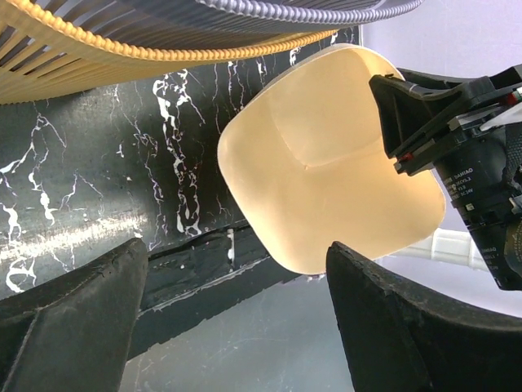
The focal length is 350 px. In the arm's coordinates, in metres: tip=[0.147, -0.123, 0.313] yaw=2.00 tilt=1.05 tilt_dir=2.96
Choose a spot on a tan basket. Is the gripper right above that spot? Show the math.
Tan basket: pixel (1, 53)
Going straight down, the gripper lands at: (33, 198)
Gap right in the picture ≈ -0.067 m
Gap up in the picture ≈ 0.078 m
Picture right, in the arm's axes = (cos(yaw), sin(yaw)) = (cos(2.00), sin(2.00)) = (-0.416, 0.909)
Picture up, in the arm's axes = (-sin(yaw), cos(yaw)) = (-0.909, -0.416)
Move = gap right * picture right + gap up * picture up = -0.067 * (-0.416, 0.909) + 0.078 * (-0.909, -0.416) = (-0.043, -0.093) m
New position = tip + move = (0.147, -0.123) + (-0.043, -0.093) = (0.104, -0.216) m
Length of the move = sqrt((-0.043)^2 + (-0.093)^2) = 0.102 m
Lined up (within 0.02 m)? 0.102 >= 0.02, so no
